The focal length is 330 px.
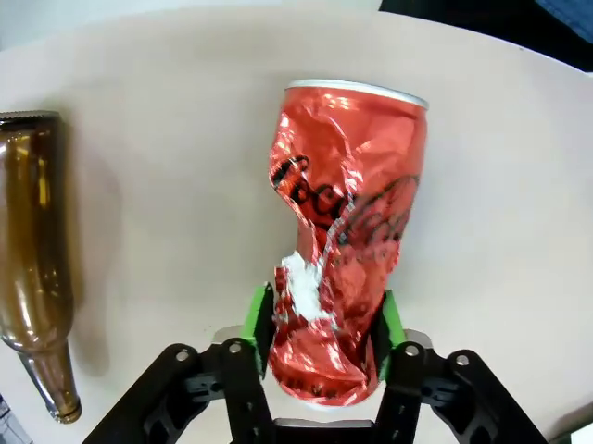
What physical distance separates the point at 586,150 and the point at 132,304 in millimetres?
279

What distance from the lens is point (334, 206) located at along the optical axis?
10.7 centimetres

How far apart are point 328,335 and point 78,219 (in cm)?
13.6

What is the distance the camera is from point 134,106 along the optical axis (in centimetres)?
13.2

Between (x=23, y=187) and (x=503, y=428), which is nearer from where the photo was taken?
(x=503, y=428)

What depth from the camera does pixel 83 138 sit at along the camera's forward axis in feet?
0.439

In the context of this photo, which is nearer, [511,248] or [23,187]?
[23,187]

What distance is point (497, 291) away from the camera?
0.173 meters

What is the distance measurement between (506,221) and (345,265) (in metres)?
0.106

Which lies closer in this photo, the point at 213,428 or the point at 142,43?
the point at 142,43

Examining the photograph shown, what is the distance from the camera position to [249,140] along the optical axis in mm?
141

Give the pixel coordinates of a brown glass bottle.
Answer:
(32,269)

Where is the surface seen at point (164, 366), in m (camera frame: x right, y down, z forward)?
(-0.044, 0.040, 0.095)

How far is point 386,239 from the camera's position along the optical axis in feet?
0.378

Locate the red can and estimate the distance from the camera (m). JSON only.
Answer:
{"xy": [346, 241], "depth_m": 0.111}

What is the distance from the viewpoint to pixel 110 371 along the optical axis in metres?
0.179

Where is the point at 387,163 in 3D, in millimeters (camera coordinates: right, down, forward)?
(27, -25, 104)

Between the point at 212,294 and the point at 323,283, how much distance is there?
71 millimetres

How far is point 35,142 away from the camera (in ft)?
0.354
